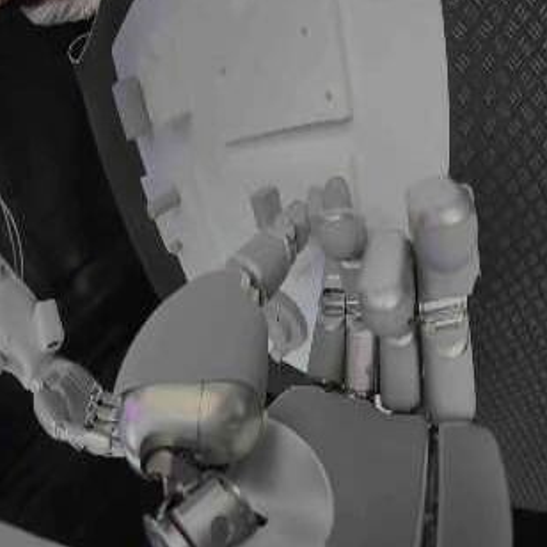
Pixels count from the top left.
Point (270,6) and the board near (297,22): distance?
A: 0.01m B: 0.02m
B
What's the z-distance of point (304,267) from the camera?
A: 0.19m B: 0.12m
A
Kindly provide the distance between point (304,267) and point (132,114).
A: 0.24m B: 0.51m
A
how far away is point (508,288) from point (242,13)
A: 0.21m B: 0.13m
A
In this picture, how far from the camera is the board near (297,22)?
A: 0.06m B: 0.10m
B
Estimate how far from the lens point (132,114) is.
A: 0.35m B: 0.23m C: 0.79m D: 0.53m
B
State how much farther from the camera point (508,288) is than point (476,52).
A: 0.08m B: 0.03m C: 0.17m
B
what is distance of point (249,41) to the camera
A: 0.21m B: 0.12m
B
